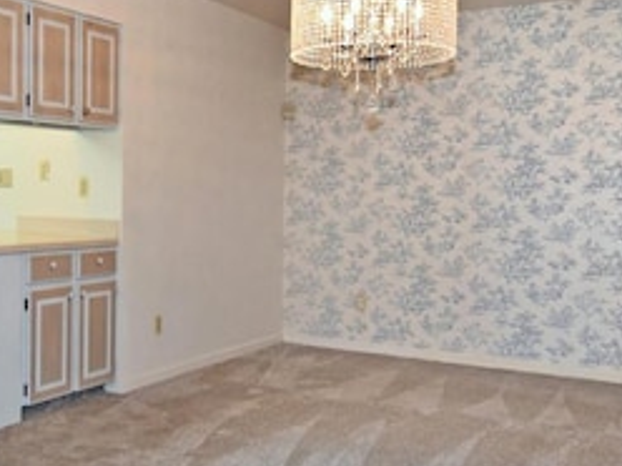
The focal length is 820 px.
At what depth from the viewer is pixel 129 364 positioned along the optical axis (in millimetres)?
4630

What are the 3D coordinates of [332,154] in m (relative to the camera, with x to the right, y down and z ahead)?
(0.14, -0.59, 6.13)

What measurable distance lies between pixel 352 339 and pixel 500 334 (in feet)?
3.52

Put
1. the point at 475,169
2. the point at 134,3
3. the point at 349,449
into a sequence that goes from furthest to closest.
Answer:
the point at 475,169
the point at 134,3
the point at 349,449

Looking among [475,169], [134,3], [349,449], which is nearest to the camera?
[349,449]

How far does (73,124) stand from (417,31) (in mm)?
2009

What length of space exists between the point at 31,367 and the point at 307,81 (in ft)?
10.4

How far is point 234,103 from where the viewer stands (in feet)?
18.4

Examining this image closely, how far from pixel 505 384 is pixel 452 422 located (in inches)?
38.7

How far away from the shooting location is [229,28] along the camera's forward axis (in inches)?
218

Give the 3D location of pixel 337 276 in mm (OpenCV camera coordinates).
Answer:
(178, 326, 6134)

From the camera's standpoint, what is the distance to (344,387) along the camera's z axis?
16.1 feet

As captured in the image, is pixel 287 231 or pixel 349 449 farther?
pixel 287 231

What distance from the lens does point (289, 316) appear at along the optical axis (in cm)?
631

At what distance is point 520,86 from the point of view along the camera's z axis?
18.1ft

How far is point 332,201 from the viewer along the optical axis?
6.14 meters

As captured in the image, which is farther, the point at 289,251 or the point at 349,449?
the point at 289,251

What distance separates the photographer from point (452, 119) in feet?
18.7

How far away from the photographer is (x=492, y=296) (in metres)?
5.61

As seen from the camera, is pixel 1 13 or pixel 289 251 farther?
pixel 289 251

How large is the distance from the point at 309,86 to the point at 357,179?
81 cm

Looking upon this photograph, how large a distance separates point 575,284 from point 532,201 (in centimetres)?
59

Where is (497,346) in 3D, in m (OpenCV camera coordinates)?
(1.22, 0.76, 5.61)
